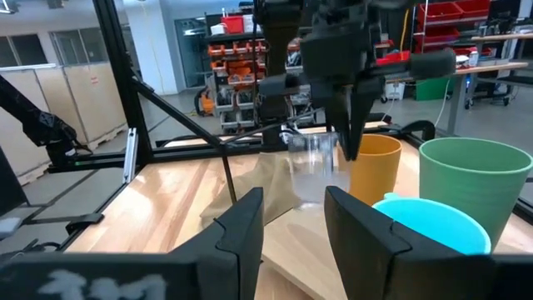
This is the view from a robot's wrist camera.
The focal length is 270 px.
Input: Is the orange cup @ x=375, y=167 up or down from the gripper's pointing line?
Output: Down
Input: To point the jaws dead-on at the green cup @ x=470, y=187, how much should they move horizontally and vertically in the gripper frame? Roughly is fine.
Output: 6 inches to the right; 2 inches down
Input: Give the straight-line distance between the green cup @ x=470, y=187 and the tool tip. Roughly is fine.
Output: About 7 inches
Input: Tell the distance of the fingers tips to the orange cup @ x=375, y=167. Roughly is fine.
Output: About 9 inches
